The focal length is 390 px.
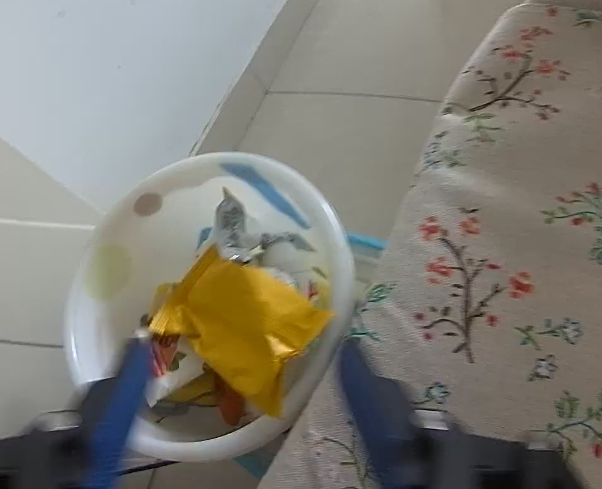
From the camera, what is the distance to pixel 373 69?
0.673m

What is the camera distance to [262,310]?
0.592 feet

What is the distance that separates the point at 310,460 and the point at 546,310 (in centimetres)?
11.0

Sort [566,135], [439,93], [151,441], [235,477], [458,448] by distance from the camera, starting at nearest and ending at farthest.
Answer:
[458,448] → [566,135] → [151,441] → [235,477] → [439,93]

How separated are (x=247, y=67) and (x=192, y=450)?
663 millimetres

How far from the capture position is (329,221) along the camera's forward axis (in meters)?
0.202

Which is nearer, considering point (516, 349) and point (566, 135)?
point (516, 349)

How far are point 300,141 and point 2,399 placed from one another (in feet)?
1.881

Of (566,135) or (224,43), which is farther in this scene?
(224,43)

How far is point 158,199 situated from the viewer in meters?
0.261

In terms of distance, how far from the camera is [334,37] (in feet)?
2.459

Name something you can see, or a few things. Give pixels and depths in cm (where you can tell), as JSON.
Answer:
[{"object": "floral cover", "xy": [590, 245]}, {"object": "white bin", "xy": [110, 238], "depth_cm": 25.1}, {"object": "yellow wrapper", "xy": [243, 327], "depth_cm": 18.8}]

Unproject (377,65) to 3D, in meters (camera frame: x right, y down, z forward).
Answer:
(0.154, -0.335, 0.675)

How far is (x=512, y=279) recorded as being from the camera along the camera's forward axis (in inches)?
5.54

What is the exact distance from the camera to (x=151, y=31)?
18.37 inches

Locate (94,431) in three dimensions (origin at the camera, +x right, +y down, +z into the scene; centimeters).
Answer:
(-4.4, 4.2, 6.9)

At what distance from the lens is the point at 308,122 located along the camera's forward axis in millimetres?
662

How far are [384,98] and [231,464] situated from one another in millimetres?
616
